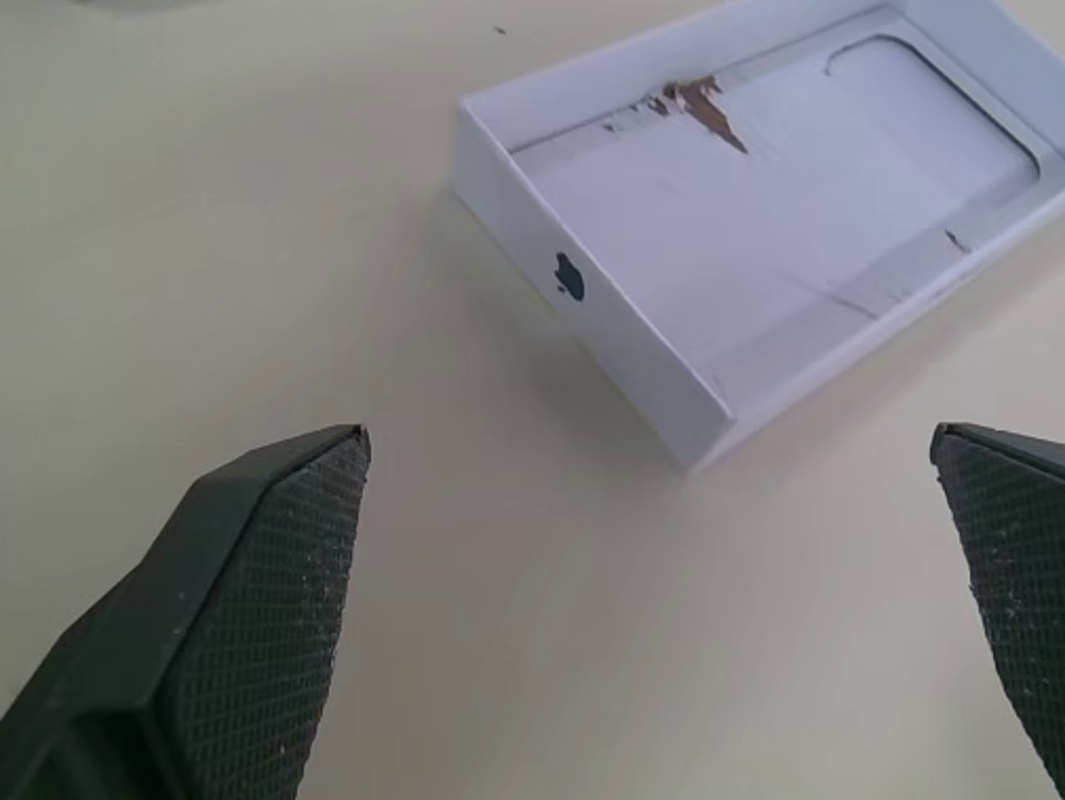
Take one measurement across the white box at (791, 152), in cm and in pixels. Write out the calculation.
Actual span ≈ 11.8 cm
Opposite edges: (693, 18), (914, 319)
Apparent span = sqrt((914 - 693)^2 + (319 - 18)^2) = 373 px
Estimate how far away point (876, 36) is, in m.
0.340
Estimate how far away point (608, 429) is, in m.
0.222
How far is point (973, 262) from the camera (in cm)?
25.2
